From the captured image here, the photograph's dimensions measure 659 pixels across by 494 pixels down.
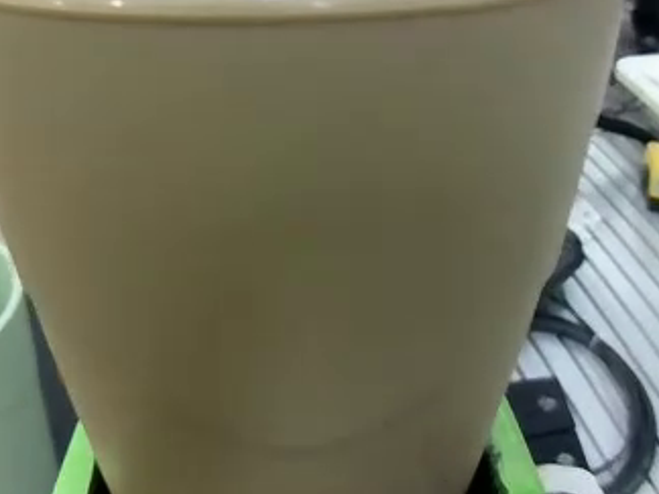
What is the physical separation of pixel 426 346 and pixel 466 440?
0.027 meters

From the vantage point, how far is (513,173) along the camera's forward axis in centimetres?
6.4

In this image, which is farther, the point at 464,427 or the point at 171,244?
the point at 464,427

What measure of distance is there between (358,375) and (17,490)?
30.0cm

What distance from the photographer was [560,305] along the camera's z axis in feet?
2.379

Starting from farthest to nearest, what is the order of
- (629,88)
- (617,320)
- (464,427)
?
(629,88) > (617,320) > (464,427)

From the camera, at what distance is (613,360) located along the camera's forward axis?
2.189 feet

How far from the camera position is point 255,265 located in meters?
0.062

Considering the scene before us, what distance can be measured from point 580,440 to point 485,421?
0.538m

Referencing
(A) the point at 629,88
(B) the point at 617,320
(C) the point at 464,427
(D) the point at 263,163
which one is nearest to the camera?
(D) the point at 263,163

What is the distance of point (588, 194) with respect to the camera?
0.884 m

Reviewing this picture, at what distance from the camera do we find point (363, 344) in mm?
71

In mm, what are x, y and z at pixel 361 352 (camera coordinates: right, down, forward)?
(3, 10, 71)

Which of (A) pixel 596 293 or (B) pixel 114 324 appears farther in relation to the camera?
(A) pixel 596 293

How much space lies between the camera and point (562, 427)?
595 mm

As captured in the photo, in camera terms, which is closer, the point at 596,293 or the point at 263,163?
the point at 263,163

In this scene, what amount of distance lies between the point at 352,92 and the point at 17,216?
3.7 centimetres

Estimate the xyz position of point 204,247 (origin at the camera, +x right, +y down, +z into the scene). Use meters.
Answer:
(-0.010, 0.000, 0.061)

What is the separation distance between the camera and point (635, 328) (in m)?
0.710

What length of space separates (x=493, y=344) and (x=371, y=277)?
0.025 m

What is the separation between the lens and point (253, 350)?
0.070 metres

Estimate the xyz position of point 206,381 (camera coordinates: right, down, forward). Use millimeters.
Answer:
(-12, 14, 73)

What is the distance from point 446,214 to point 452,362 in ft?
0.075
